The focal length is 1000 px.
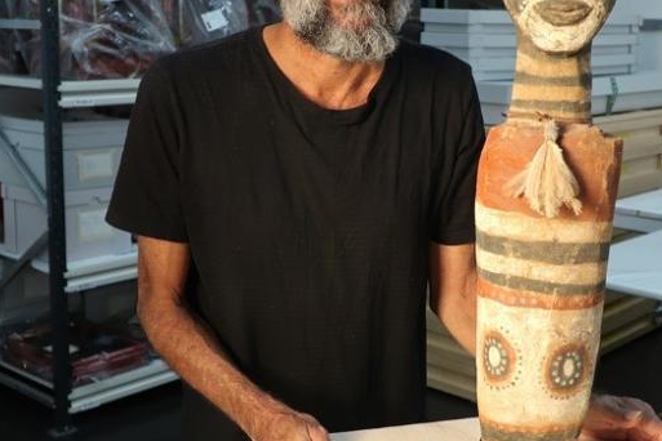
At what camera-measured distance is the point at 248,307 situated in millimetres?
1368

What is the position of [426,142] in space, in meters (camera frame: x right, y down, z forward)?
(0.13, -0.11, 1.37)

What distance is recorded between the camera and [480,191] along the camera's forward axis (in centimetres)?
91

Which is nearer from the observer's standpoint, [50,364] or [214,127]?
[214,127]

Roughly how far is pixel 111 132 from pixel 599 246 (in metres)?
2.14

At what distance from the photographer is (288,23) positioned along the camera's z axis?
1.33 meters

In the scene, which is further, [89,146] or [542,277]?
[89,146]

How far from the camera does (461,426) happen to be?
1.16m

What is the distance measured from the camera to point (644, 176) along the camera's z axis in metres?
3.36

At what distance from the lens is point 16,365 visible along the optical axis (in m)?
3.04

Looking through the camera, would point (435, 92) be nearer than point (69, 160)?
Yes

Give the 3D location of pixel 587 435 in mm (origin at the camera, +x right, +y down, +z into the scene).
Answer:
(296, 247, 1140)

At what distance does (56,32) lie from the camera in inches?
103

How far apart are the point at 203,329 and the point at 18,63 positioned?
176cm

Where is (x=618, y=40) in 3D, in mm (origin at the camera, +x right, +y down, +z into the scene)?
(1036, -648, 3549)

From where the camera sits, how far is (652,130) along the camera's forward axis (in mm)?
3359

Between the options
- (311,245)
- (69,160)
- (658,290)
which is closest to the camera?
(311,245)

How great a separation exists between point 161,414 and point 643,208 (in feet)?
4.97

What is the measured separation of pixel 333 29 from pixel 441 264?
1.28ft

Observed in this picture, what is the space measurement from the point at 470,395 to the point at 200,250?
5.97 feet

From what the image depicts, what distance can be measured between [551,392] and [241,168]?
1.93 feet

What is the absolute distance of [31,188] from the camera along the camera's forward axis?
2.81m

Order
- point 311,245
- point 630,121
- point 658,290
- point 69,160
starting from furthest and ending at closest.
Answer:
point 630,121, point 69,160, point 658,290, point 311,245
